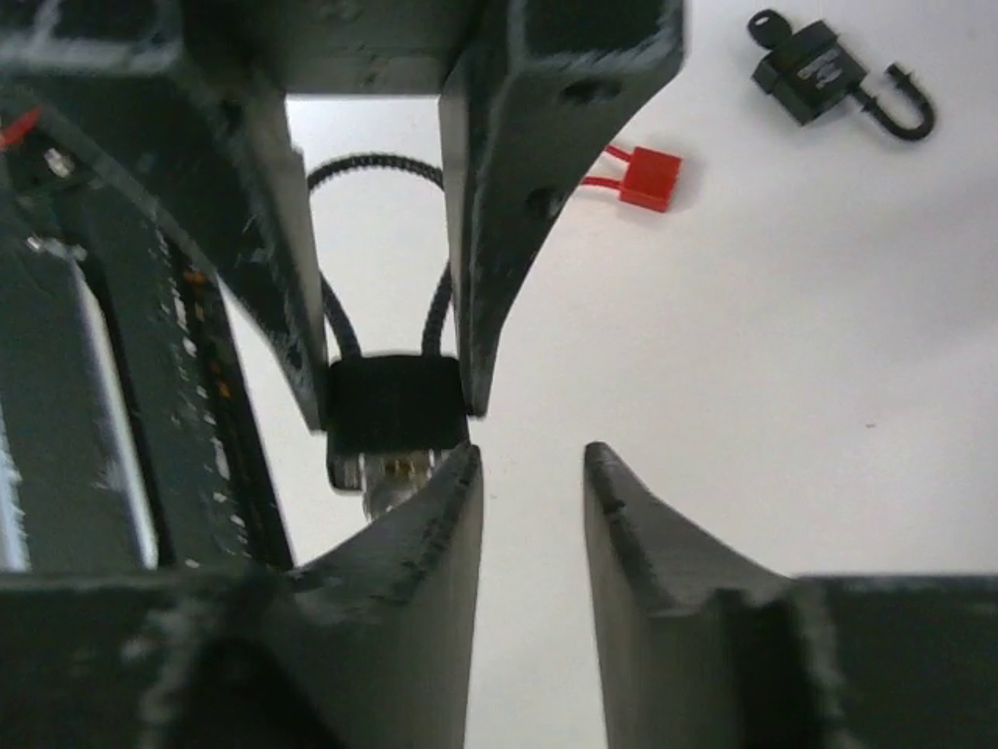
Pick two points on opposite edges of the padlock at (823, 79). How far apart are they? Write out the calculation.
Real size ~ 12.8 cm
Endpoints: (752, 37), (922, 138)
Size in the image = sqrt((922 - 752)**2 + (138 - 37)**2) = 198 px
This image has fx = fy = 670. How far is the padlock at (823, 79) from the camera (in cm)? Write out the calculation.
Distance = focal length * real size / size in the image = 670 * 12.8 / 198 = 43.3 cm
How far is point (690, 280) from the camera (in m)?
0.412
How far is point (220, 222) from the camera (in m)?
0.109
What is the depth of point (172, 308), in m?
0.414
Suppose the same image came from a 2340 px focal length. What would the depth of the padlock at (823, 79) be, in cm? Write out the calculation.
Distance = focal length * real size / size in the image = 2340 * 12.8 / 198 = 151.3 cm
